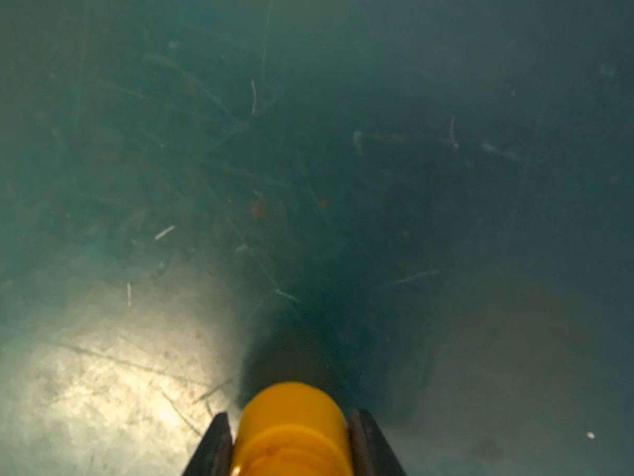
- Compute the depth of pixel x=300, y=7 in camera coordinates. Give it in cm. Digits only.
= 9.1
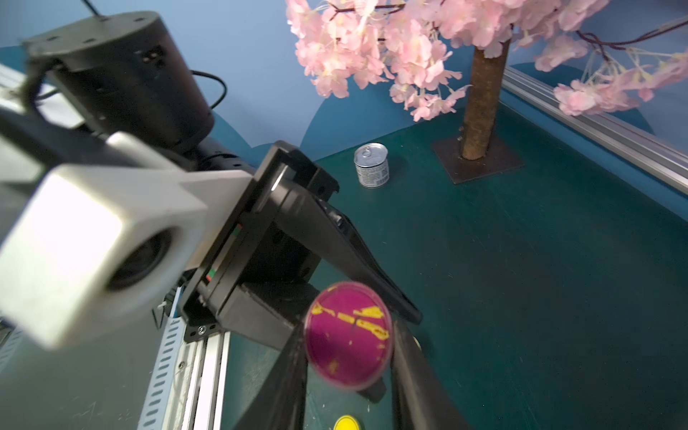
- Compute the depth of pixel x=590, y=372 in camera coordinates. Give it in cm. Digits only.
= 27.9
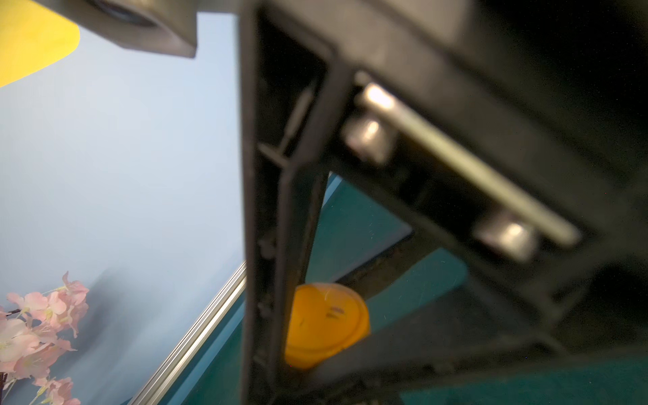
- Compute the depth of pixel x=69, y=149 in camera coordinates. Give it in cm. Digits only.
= 32.5
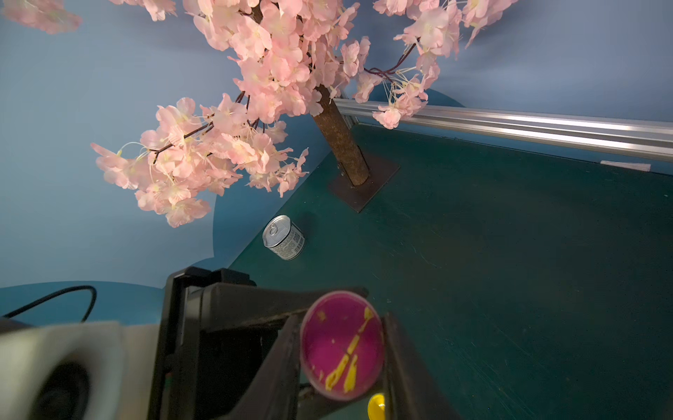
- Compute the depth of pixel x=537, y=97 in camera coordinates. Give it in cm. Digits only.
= 38.4
